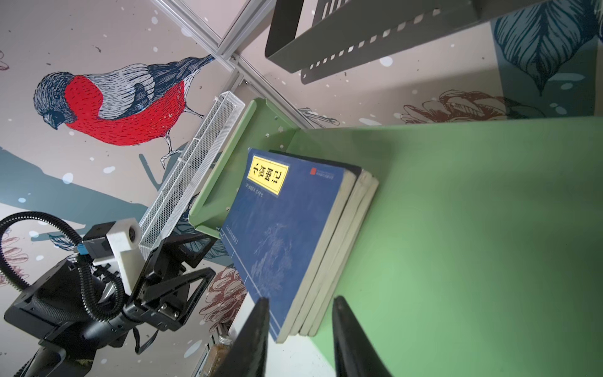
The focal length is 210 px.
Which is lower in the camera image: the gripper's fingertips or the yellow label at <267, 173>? The gripper's fingertips are lower in the camera image.
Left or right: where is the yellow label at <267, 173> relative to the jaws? Going by the photo, left.
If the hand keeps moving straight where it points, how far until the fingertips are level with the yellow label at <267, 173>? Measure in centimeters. Something like 16.9 cm.
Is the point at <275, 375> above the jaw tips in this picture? No.
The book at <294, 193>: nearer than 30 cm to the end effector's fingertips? Yes.
